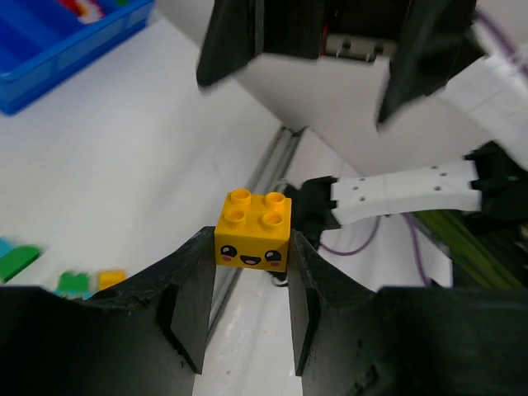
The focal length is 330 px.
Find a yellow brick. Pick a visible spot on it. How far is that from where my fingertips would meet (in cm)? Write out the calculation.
Where the fingertips would meet: pixel (250, 237), depth ≈ 14.9 cm
Yellow brick: pixel (252, 233), depth ≈ 13.7 cm
Ahead = object depth − fingertip depth = 13.7 − 14.9 = -1.2 cm
Right of the fingertips ≈ 0.1 cm
Down from the fingertips ≈ -0.3 cm
Total distance = √(ahead² + right² + down²) = √((-1.2)² + 0.1² + (-0.3)²) = 1.2 cm
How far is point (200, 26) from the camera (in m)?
0.712
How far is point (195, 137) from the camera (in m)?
0.598
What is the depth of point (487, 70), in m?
0.282
